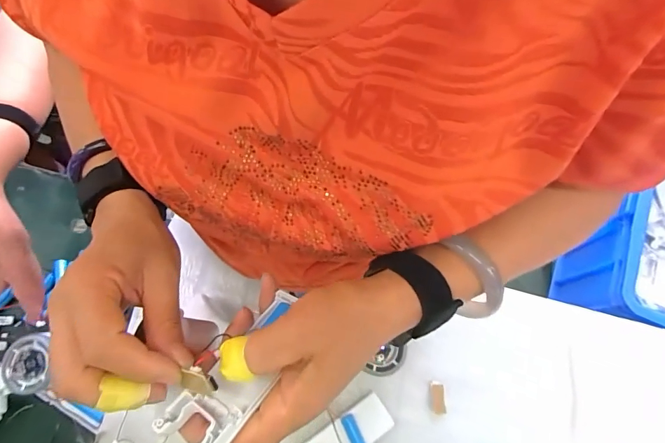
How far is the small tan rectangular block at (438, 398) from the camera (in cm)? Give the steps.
Edge pixels: (435, 381), (438, 415)
Actual size ≈ 3.8 cm
Size in the image = √((438 − 435)² + (415 − 381)²) = 34 px
Focal length ≈ 390 px
Distance from the camera = focal length × actual size / size in the image = 390 × 3.8 / 34 = 43.6 cm
